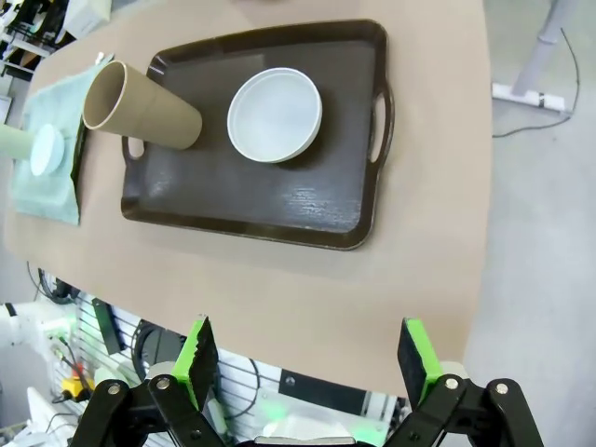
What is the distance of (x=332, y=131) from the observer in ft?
1.292

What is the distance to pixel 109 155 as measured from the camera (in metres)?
0.546

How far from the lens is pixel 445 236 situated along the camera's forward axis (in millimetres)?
347

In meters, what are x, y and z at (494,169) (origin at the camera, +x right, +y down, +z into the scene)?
(0.749, -0.232, 1.133)

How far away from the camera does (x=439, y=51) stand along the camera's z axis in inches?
13.82

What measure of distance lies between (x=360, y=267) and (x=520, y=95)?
1209 millimetres

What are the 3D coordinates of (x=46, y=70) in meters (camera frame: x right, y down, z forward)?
(-0.741, -0.468, 0.707)

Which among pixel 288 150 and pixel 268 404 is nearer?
pixel 288 150

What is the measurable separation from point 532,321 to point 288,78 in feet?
4.081

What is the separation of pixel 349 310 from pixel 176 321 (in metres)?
0.262

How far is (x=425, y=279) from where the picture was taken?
1.157 feet

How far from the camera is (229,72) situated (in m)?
0.452

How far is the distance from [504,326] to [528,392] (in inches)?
12.67

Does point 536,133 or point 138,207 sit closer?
point 138,207

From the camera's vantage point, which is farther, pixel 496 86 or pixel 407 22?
pixel 496 86

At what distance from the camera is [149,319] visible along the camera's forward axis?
493 mm

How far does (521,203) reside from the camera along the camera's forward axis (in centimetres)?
109.0

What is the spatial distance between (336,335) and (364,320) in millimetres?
39

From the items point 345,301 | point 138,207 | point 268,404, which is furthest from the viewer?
point 268,404

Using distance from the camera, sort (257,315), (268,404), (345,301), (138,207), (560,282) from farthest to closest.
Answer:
(560,282)
(268,404)
(138,207)
(257,315)
(345,301)

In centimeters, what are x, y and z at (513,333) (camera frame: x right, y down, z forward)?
(82.0, 39.6, 107.2)

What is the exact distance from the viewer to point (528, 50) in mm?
1076

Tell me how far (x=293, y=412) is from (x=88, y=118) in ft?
1.826
